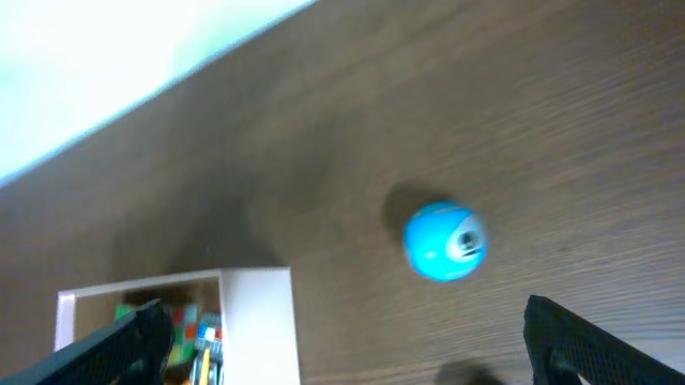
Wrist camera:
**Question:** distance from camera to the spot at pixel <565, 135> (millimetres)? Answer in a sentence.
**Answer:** Seen from the camera, the spot at pixel <565, 135> lies at a depth of 278 mm.

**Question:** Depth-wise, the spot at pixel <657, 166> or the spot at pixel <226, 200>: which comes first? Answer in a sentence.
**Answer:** Of the spot at pixel <657, 166> and the spot at pixel <226, 200>, the camera is closer to the spot at pixel <657, 166>.

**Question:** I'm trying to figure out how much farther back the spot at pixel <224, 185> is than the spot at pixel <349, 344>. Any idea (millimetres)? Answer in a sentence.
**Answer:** Subtracting the depth of the spot at pixel <349, 344> from that of the spot at pixel <224, 185> gives 89 mm.

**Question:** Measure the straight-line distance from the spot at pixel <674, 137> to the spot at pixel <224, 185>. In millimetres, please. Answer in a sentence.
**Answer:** The estimated distance from the spot at pixel <224, 185> to the spot at pixel <674, 137> is 407 mm.

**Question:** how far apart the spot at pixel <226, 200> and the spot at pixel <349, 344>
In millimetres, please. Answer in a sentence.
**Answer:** Going straight from the spot at pixel <226, 200> to the spot at pixel <349, 344> covers 205 mm.

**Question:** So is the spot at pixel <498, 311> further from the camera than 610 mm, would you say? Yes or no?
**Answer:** No

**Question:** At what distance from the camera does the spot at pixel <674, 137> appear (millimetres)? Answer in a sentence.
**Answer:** The spot at pixel <674, 137> appears at a camera distance of 251 mm.

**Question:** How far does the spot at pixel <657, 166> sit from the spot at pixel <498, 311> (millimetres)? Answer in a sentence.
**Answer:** The estimated distance from the spot at pixel <657, 166> to the spot at pixel <498, 311> is 158 mm.

